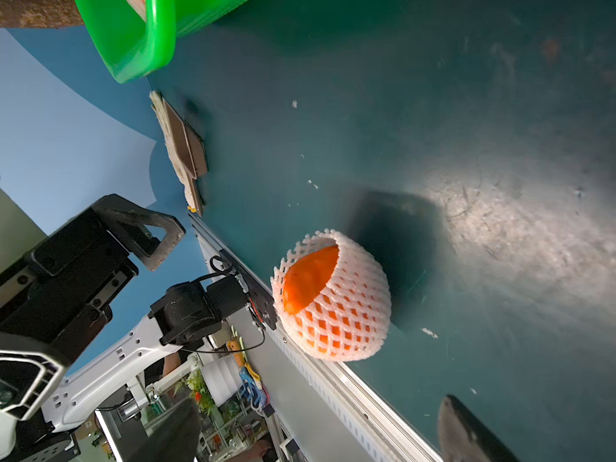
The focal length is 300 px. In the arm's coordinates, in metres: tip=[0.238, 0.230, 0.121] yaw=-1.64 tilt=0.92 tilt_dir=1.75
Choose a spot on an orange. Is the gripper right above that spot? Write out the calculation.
Orange: pixel (307, 278)
Spot straight below the gripper: (497, 264)
Gap right in the picture ≈ -0.086 m
Gap up in the picture ≈ -0.040 m
Picture right, in the arm's axes = (cos(yaw), sin(yaw)) = (cos(-1.64), sin(-1.64)) = (-0.069, -0.998)
Picture up, in the arm's axes = (-sin(yaw), cos(yaw)) = (0.998, -0.069)
Move = gap right × picture right + gap up × picture up = -0.086 × (-0.069, -0.998) + (-0.040) × (0.998, -0.069) = (-0.034, 0.089) m
Target = tip + move = (0.238, 0.230) + (-0.034, 0.089) = (0.204, 0.319) m
Distance to move = √((-0.034)² + 0.089²) = 0.095 m
Lined up (within 0.02 m)? 0.095 ≥ 0.02, so no
